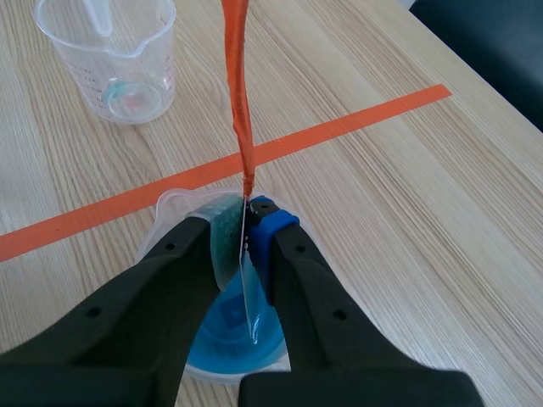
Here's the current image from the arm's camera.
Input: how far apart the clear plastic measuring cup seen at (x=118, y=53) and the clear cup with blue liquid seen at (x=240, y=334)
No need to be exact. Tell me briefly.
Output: Somewhere around 205 mm.
